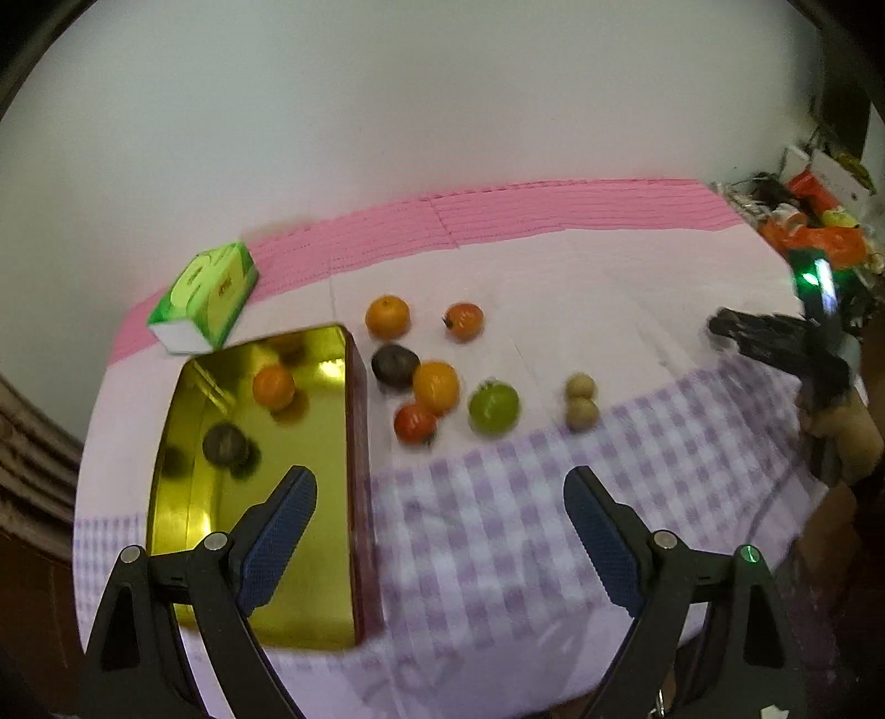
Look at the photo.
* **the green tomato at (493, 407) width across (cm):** 3.7
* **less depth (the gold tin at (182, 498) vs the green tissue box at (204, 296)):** gold tin
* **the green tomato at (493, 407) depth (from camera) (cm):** 23.0
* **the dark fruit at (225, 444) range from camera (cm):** 23.3
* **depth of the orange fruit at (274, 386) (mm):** 257
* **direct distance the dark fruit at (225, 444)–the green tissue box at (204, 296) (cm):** 17.5
